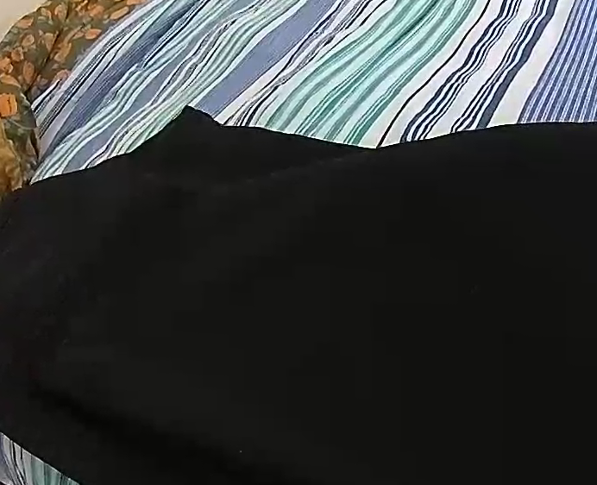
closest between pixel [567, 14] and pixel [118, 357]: Pixel [118, 357].
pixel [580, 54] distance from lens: 27 cm.
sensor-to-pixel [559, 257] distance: 14 cm.
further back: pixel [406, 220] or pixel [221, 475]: Pixel [406, 220].
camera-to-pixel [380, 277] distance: 17 cm.
